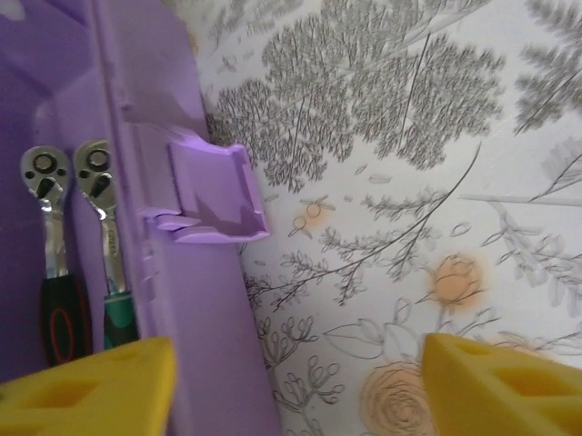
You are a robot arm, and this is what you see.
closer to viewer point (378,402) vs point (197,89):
point (378,402)
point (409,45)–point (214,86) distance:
104 millimetres
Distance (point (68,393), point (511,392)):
84 millimetres
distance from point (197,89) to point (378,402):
177 millimetres
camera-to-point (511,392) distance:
62 millimetres
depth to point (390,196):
153 millimetres
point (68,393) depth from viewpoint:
71 millimetres
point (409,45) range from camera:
157 millimetres
